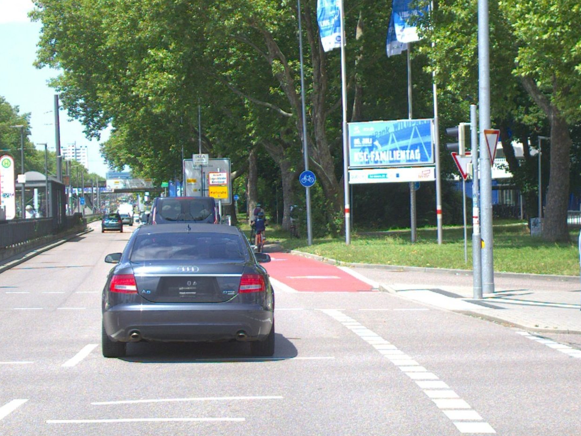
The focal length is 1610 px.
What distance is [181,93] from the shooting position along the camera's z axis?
6525 cm

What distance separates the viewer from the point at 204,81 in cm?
6489

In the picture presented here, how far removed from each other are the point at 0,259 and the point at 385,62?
25.1 metres

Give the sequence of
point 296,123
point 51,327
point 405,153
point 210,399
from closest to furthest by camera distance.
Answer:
point 210,399 → point 51,327 → point 405,153 → point 296,123

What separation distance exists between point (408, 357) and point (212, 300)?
7.81ft

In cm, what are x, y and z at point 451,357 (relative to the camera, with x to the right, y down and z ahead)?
(171, 147, 1705)

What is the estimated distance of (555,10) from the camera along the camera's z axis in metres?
40.6

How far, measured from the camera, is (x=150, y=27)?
66.4 m

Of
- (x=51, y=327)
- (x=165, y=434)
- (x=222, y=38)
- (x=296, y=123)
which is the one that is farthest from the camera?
(x=296, y=123)

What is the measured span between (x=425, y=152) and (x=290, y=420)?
43883 millimetres

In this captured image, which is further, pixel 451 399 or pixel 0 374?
pixel 0 374

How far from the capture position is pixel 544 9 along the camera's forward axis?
38646 millimetres

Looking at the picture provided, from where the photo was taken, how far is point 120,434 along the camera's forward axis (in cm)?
1099

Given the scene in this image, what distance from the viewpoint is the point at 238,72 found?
75.9m

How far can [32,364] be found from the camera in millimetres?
16125

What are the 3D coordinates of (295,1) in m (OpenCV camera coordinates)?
(0.19, -8.46, 63.26)

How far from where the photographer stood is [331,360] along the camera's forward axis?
16.6 metres

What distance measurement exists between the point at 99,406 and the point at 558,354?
21.4ft

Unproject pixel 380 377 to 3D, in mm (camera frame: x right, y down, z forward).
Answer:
(834, 1469, 14916)

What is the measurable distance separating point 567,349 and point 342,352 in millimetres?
2623

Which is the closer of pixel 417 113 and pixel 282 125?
pixel 417 113

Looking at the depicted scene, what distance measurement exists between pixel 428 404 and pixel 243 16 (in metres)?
44.5

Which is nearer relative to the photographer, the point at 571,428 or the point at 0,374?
the point at 571,428
